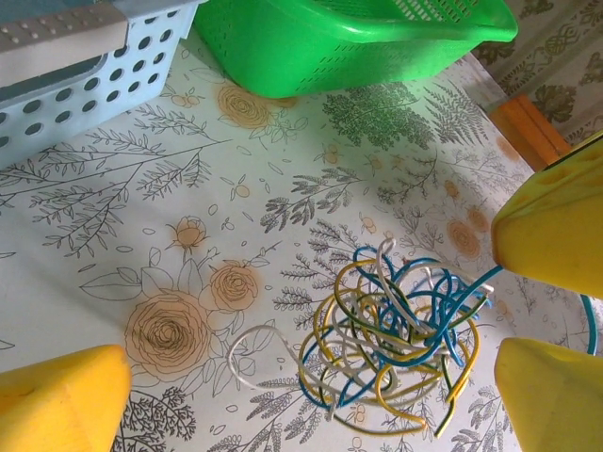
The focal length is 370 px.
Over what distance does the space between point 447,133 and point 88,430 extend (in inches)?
16.47

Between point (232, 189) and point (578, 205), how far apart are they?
0.602 feet

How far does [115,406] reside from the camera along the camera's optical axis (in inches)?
3.49

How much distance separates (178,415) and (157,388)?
15 mm

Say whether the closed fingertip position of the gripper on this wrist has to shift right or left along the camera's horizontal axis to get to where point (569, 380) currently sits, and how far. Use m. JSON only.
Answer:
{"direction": "right", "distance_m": 0.048}

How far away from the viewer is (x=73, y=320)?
15.8cm

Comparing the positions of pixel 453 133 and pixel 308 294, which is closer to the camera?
pixel 308 294

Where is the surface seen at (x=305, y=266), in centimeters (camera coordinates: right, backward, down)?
(0.1, -23.1, 2.5)

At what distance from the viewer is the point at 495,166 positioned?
1.407ft

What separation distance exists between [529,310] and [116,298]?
12.98 inches

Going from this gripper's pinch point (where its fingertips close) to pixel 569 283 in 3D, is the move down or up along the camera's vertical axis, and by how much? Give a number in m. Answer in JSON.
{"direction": "up", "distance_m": 0.020}

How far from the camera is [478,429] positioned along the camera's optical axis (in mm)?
234

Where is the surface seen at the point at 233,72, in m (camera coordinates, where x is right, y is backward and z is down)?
(-0.053, -0.270, -0.114)

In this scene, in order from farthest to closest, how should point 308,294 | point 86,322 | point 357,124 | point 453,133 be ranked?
point 453,133, point 357,124, point 308,294, point 86,322

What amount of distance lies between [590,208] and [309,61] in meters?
0.20

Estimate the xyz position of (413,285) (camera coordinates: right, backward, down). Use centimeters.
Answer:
(7.9, -26.9, 4.3)

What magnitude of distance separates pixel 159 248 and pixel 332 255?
0.11 metres

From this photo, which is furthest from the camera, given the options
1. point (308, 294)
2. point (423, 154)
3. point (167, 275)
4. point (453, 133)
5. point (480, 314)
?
point (453, 133)

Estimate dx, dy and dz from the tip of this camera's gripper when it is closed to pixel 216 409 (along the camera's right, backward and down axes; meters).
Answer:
(-0.043, -0.075, 0.050)

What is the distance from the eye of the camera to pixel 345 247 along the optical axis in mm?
255

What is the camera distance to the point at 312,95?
0.32 metres

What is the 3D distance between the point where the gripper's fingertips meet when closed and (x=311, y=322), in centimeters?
12.2

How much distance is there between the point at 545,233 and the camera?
95 millimetres

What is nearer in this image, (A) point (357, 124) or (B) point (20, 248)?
(B) point (20, 248)

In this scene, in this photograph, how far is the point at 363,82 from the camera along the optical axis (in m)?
0.35

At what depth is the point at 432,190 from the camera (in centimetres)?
34.0

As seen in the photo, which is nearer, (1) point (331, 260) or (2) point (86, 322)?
(2) point (86, 322)
